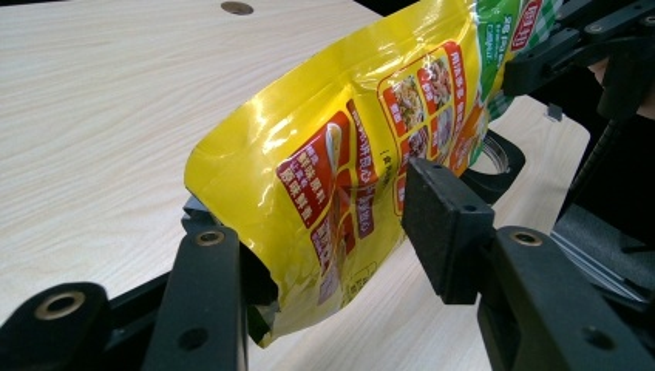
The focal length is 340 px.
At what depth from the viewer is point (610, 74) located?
0.756 feet

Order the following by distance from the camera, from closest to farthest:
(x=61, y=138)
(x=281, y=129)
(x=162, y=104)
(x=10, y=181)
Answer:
(x=281, y=129), (x=10, y=181), (x=61, y=138), (x=162, y=104)

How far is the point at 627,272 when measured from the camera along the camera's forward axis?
1236 mm

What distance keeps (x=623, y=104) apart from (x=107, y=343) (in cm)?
32.3

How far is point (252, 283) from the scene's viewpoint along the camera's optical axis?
3.46 inches

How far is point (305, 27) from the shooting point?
0.525 meters

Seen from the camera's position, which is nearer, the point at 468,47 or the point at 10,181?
the point at 468,47

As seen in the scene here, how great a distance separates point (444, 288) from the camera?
0.277 feet

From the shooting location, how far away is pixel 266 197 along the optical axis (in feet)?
0.280

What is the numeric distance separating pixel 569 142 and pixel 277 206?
518 millimetres

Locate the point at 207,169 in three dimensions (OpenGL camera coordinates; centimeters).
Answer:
(-3.1, 0.4, -8.6)

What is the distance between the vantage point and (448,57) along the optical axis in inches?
5.22

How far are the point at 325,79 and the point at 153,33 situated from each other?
413 mm

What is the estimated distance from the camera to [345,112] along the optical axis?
0.098 m

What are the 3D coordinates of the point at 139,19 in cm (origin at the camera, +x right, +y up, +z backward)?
(-24.2, 21.4, -42.9)

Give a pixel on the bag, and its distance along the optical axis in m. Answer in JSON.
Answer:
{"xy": [332, 155], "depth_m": 0.096}

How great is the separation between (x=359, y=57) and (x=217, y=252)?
0.237 feet

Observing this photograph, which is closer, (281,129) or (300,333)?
(281,129)
